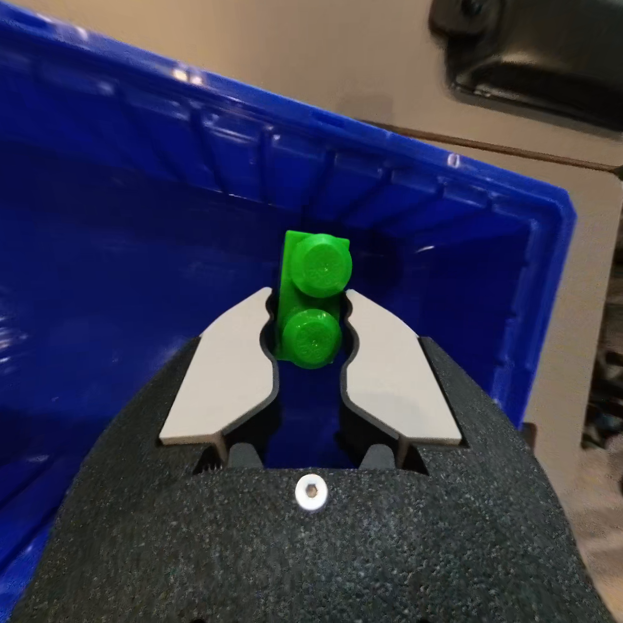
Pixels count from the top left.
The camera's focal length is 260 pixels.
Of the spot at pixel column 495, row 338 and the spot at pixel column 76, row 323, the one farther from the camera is the spot at pixel column 76, row 323.
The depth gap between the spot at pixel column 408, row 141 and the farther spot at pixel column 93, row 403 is 3.2 inches.
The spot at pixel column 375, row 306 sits 4.3 inches from the camera.
